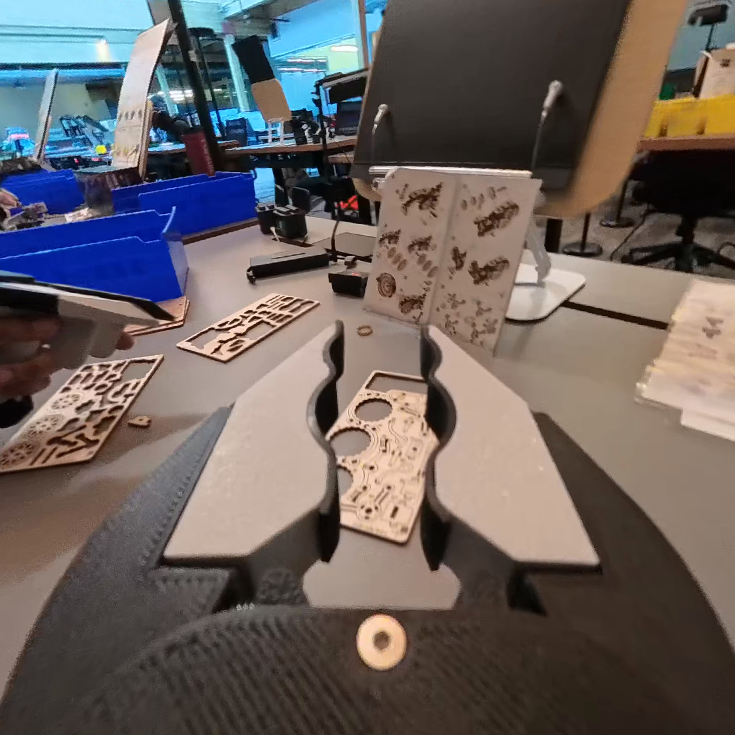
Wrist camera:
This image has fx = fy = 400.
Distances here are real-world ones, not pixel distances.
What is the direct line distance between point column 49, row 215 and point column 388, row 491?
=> 170.7 cm
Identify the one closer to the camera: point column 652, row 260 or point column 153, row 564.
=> point column 153, row 564
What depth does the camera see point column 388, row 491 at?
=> 27.0 cm
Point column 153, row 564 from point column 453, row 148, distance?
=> 45.8 cm
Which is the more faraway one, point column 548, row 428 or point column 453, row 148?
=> point column 453, row 148
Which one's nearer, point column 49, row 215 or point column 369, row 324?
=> point column 369, row 324
